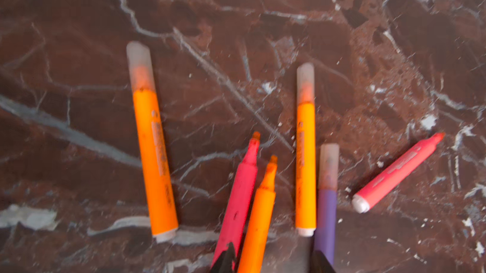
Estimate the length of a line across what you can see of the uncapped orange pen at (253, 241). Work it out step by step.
Actual span ~ 1.6 cm
Opposite edges: (244, 240), (266, 244)
Span in the image = sqrt((266 - 244)**2 + (244 - 240)**2) = 22 px
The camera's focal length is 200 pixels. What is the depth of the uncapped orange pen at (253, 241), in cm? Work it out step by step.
Distance from the camera = focal length * actual span / span in the image = 200 * 1.6 / 22 = 14.5 cm
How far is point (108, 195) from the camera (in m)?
0.138
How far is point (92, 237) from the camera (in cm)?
13.2
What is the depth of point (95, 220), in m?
0.134
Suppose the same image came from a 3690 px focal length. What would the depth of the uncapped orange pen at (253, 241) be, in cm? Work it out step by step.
Distance from the camera = focal length * actual span / span in the image = 3690 * 1.6 / 22 = 268.4 cm
